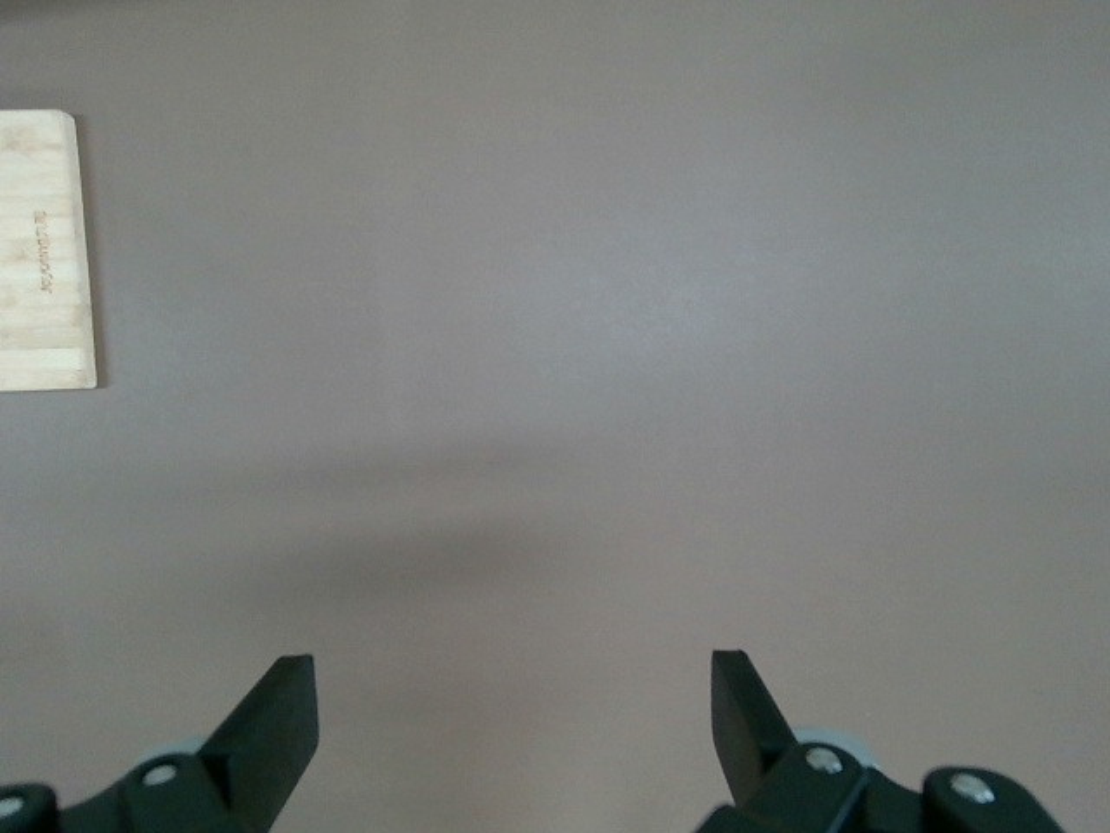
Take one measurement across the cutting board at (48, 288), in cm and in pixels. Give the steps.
Physical span ≈ 23.7 cm
Edges: (48, 111), (48, 389)
Span in the image = 389 - 111 = 278 px
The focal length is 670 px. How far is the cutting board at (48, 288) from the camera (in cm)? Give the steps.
Depth = focal length · physical span / span in the image = 670 · 23.7 / 278 = 57.1 cm
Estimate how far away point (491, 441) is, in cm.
60.2
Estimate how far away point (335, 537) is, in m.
0.606
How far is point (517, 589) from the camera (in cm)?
61.2
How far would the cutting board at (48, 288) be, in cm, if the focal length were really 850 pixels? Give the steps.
Depth = focal length · physical span / span in the image = 850 · 23.7 / 278 = 72.5 cm
